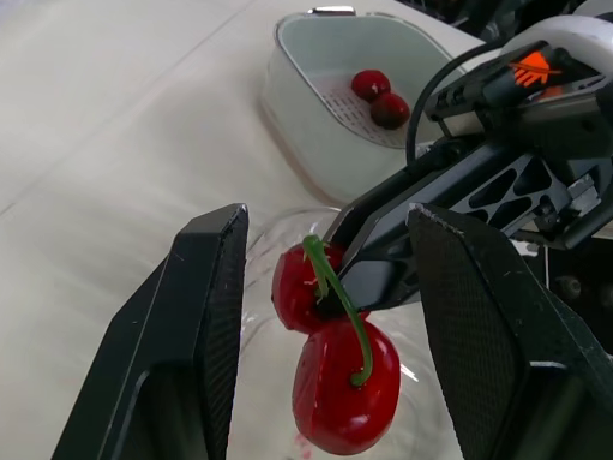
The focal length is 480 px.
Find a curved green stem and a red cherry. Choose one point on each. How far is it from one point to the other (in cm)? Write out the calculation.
Curved green stem: at (312, 244), depth ~ 11.5 cm
Red cherry: at (341, 417), depth ~ 10.0 cm
Difference across the image ~ 3.5 cm
Depth difference = 11.5 - 10.0 = 1.5 cm
Straight-line distance = sqrt(difference across the image**2 + depth difference**2) = sqrt(3.5**2 + 1.5**2) = 3.8 cm
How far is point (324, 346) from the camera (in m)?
0.105
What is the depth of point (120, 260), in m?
0.273
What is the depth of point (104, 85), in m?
0.365
